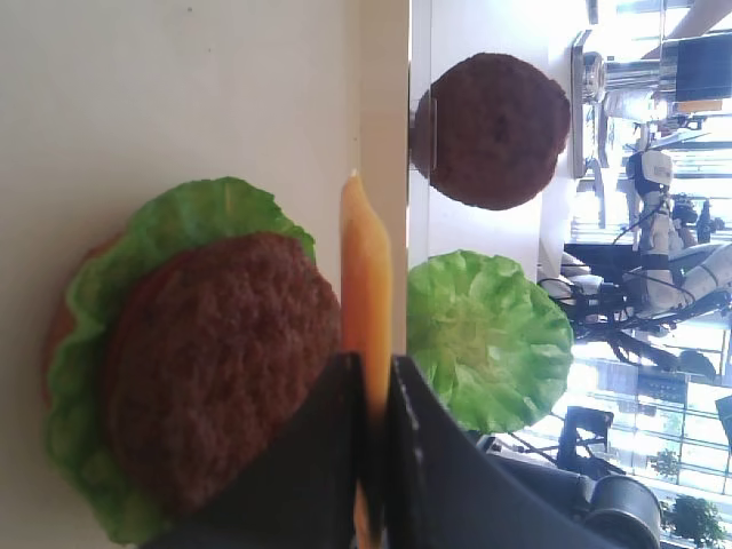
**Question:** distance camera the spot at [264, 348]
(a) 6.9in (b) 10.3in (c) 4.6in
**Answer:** a

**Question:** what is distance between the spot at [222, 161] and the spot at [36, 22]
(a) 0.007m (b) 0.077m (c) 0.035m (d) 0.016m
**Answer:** b

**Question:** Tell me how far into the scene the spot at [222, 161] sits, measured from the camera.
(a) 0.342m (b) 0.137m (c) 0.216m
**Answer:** c

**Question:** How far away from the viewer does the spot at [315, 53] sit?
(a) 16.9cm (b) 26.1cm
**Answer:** b

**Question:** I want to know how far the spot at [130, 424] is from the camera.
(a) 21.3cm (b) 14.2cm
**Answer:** b

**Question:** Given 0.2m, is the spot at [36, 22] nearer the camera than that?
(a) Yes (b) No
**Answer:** a

